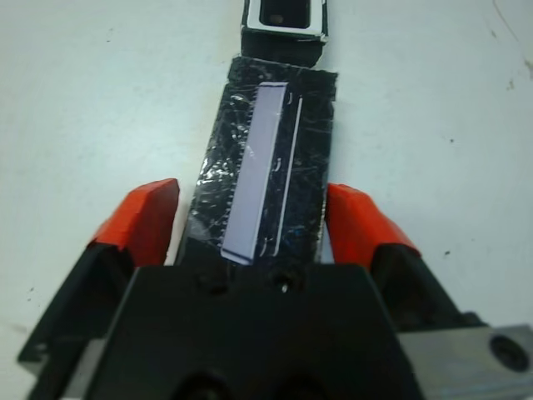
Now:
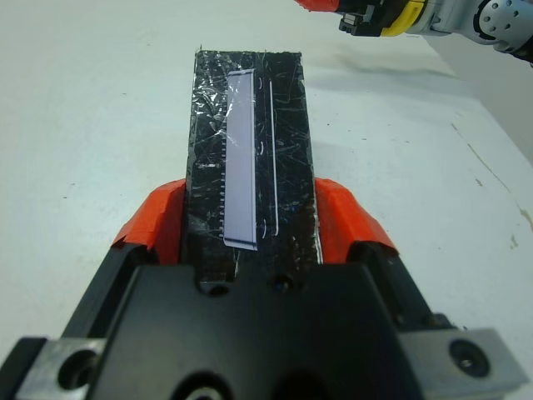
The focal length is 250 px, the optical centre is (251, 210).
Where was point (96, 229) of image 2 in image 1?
[136, 67]
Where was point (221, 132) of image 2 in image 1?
moved
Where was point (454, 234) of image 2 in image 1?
[459, 78]
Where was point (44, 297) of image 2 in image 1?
[109, 119]
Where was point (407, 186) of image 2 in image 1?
[426, 34]
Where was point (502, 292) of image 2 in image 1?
[489, 125]
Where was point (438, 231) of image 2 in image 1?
[446, 75]
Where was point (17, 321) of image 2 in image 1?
[92, 135]
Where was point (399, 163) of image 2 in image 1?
[422, 12]
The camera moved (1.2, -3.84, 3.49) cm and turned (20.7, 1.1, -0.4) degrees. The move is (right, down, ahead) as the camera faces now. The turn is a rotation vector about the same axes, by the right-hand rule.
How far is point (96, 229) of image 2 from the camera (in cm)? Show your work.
Match in image 1: (136, 67)
Lens distortion: small
Without the rotation = (136, 67) rotated by (-20.7, -1.1, 0.4) degrees = (145, 169)
Parallax in y = 169 - 229 = -60 px
Pixels from centre = 169 - 210 = -41 px
Depth = (focal length · move down - pixels from centre · move ahead) / parallax = (250 · (-3.84) - (-41) · 3.49) / (-60) = (-960 - (-143.09)) / (-60) = -816.91 / (-60) = 13.6 cm
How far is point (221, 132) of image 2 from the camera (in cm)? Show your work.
Match in image 1: it moved, so can't triangulate
Estimated depth ≈ 12.7 cm
